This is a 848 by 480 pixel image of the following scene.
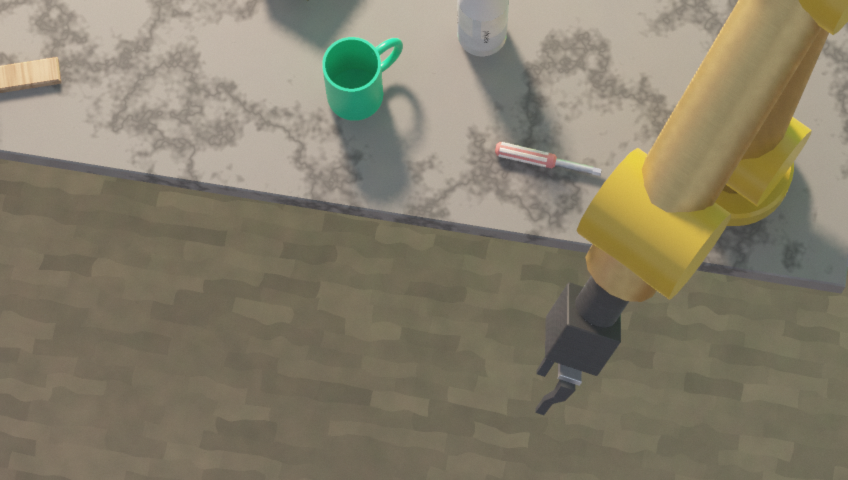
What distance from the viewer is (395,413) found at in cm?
324.1

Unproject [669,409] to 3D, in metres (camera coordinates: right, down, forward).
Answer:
(0.361, 0.249, 3.238)

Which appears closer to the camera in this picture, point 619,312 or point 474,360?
point 619,312

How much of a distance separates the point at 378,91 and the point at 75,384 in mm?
994

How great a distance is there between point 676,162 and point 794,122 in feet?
1.205

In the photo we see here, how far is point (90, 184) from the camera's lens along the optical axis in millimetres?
3356

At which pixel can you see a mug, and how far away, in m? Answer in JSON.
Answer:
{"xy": [357, 75], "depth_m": 2.522}

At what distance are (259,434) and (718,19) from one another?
105.4cm

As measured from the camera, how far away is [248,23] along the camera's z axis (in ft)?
8.358

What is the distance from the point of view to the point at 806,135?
2353 mm

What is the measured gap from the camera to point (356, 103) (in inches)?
96.79

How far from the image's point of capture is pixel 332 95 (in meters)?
2.460

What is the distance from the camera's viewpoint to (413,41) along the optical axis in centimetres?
253.8

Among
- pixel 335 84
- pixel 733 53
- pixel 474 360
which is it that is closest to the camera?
pixel 733 53

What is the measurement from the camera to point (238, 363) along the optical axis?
3267 mm

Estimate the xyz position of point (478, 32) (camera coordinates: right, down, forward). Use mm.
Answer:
(61, -233, 2466)

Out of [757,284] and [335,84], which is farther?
[757,284]

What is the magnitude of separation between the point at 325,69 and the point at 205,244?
3.086 ft
